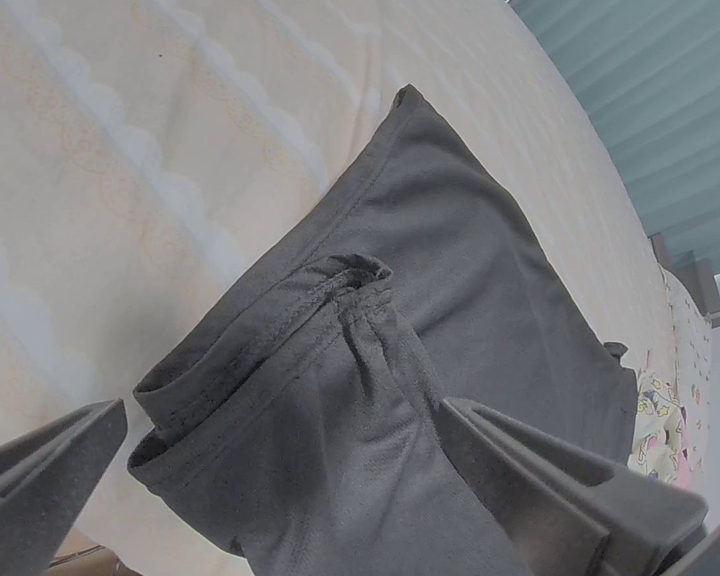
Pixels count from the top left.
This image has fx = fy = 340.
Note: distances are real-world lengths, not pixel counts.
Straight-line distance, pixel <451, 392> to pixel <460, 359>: 2.2 centimetres.
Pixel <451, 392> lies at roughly 20.1 centimetres from the camera.
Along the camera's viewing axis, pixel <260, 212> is 15.0 centimetres out.
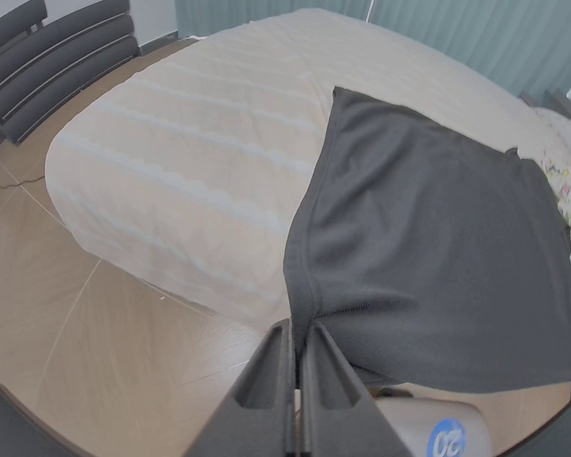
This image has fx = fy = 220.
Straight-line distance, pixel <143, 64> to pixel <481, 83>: 225.1 centimetres.
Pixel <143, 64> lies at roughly 127.2 centimetres from the camera.
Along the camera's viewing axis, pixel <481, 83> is 66.2 centimetres out.
